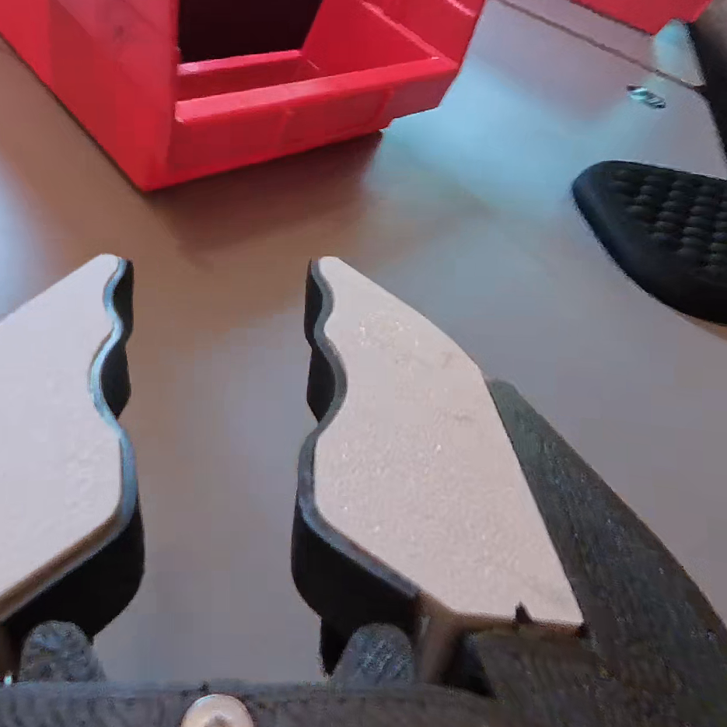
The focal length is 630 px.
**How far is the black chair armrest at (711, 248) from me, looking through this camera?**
41.6 cm

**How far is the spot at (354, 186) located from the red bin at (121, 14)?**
16.0 cm

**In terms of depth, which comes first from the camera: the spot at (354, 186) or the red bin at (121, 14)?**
the red bin at (121, 14)

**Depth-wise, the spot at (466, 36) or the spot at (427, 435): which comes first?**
the spot at (427, 435)

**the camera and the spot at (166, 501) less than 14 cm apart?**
nope

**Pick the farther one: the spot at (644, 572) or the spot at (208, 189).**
the spot at (208, 189)

